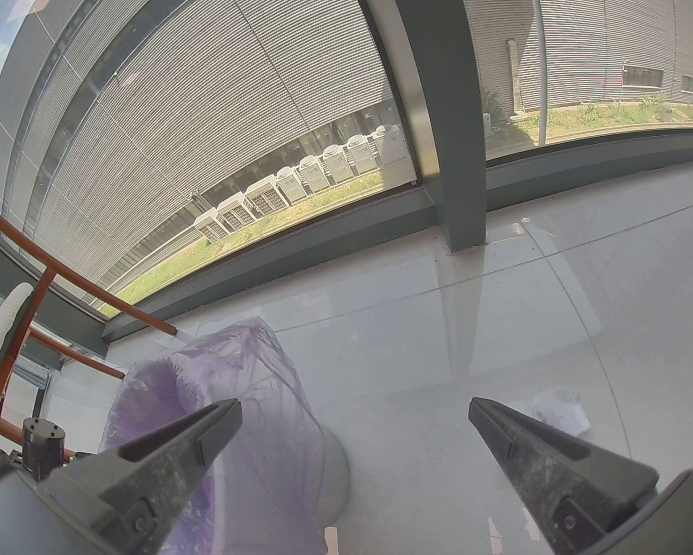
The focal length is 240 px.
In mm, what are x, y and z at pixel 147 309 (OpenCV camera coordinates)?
(-674, 103, 680)

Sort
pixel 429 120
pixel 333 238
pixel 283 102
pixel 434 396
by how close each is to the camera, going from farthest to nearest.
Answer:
1. pixel 333 238
2. pixel 283 102
3. pixel 434 396
4. pixel 429 120

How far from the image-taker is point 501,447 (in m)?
0.06

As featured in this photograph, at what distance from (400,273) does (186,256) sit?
1.896ft

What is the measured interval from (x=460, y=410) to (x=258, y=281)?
48.2 cm

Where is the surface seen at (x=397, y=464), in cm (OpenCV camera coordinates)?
(6.4, 23.7, 25.3)

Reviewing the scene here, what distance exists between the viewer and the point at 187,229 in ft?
1.78

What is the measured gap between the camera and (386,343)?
0.36 m

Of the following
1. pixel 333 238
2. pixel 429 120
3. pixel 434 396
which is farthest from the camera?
pixel 333 238

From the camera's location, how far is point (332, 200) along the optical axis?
0.50m

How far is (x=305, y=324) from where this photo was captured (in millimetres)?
444

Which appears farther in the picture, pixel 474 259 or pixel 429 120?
pixel 474 259

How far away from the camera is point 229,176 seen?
1.468ft

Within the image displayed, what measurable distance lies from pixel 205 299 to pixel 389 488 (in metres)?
0.60

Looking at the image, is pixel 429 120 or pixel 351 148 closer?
pixel 429 120

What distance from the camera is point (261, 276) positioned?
54.0cm

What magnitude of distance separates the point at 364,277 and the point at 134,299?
0.90m

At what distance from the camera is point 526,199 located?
393mm

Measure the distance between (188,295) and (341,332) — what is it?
470 mm

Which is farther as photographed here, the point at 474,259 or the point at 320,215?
the point at 320,215

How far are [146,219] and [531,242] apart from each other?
0.84 metres

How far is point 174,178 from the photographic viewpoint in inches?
17.15

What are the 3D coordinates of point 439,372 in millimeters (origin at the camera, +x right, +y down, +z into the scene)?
(127, 128, 302)
